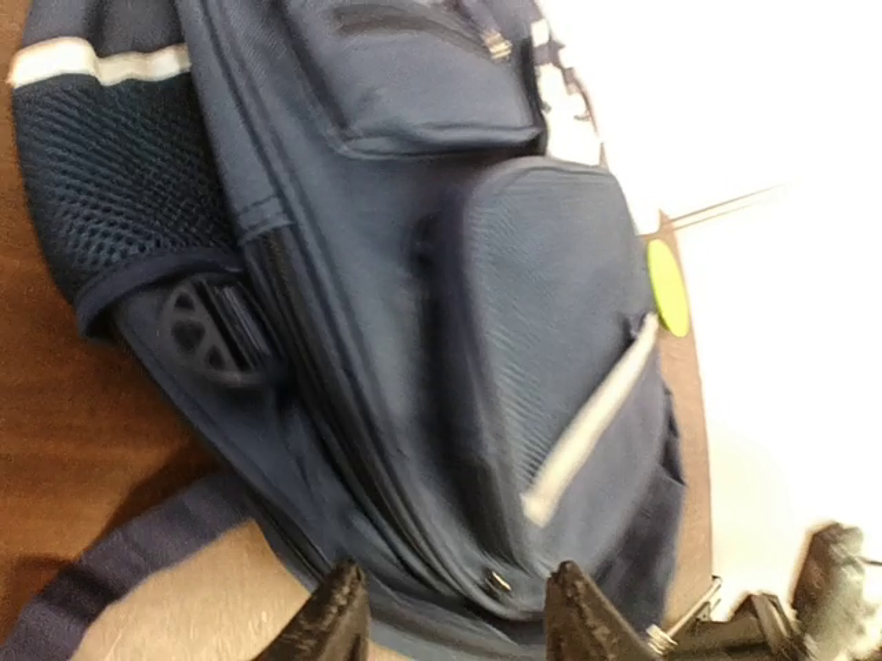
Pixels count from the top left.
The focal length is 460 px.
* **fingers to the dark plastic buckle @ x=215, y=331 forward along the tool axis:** 4.9 cm
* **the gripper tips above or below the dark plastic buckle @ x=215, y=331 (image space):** below
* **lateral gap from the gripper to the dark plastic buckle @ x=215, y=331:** 7.0 cm left
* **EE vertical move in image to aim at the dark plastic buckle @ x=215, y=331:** up
